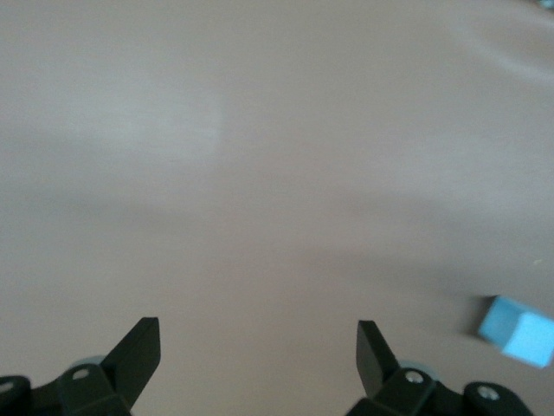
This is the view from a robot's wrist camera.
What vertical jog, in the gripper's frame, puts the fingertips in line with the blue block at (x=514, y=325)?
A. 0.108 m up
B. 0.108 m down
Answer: B
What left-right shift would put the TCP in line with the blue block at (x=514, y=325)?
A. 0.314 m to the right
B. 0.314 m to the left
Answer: A
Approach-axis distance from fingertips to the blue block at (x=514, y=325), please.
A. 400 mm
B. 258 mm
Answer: B
